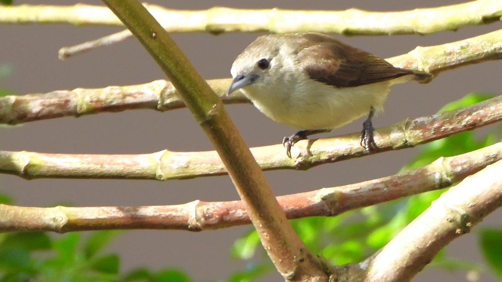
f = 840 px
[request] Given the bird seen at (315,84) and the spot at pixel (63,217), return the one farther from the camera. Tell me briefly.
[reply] That would be the bird seen at (315,84).
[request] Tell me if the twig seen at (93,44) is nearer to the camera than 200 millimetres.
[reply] No.
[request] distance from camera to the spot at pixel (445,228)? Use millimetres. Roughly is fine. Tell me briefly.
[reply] About 233 millimetres.
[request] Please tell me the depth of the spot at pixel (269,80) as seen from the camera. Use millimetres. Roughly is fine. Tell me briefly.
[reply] Approximately 349 millimetres.
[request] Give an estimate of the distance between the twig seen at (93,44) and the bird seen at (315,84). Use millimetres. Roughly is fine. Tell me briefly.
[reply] Looks like 92 millimetres.
